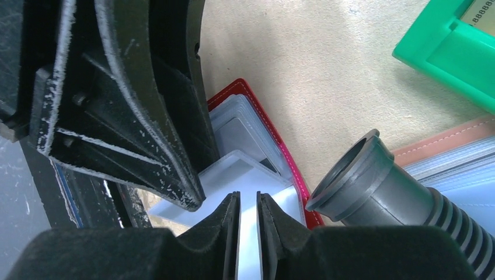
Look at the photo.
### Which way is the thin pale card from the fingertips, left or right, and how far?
Roughly 5.1 inches right.

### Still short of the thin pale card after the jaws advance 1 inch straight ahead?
Yes

